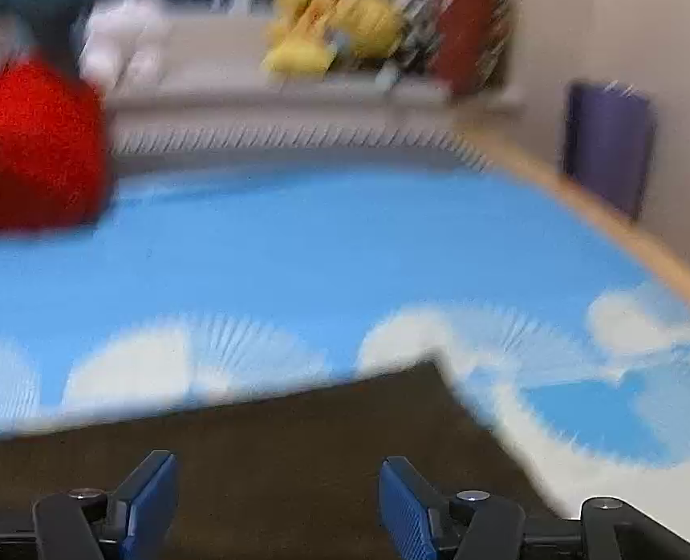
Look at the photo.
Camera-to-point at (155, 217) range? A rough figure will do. approx. 95 cm
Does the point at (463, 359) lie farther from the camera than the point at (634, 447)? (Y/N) Y
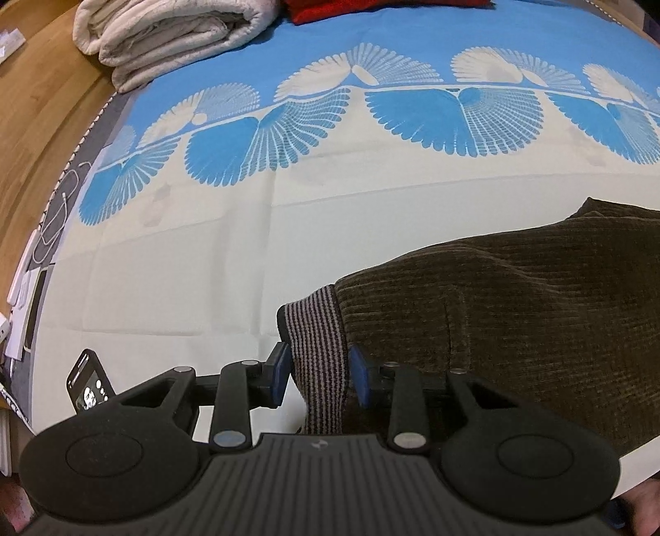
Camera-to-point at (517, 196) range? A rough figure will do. approx. 28 cm
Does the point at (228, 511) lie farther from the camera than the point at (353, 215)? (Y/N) N
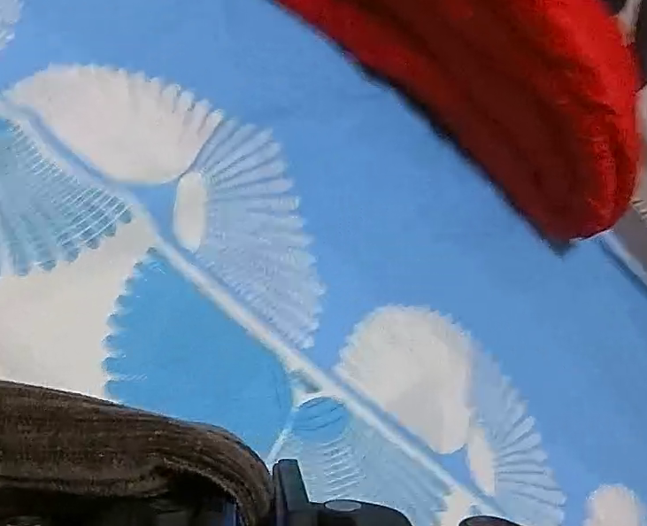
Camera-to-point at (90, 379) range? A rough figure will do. approx. 33 cm
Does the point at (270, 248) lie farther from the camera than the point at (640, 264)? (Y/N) N
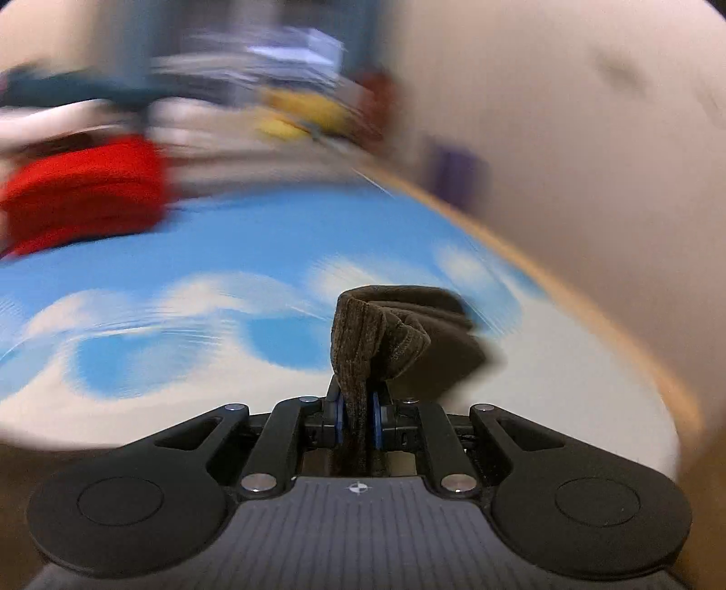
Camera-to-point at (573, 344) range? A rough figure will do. approx. 52 cm
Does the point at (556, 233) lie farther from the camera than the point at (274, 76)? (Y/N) N
